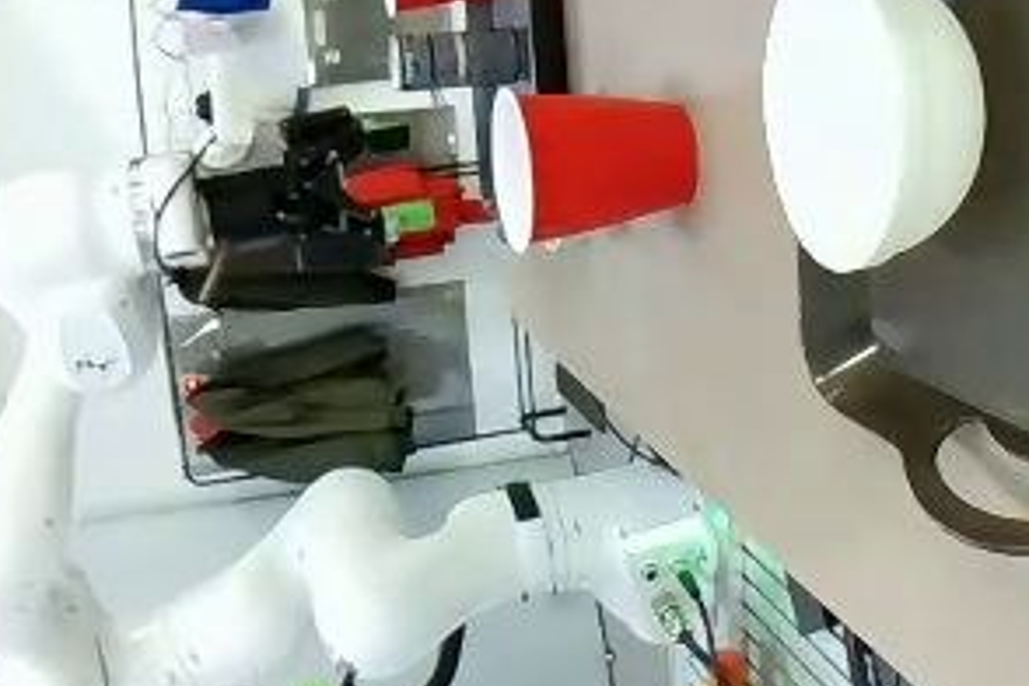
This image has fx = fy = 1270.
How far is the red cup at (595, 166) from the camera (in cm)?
73.3
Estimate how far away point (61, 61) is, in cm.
398.2
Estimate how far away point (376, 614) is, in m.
1.11
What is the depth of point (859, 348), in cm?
55.2
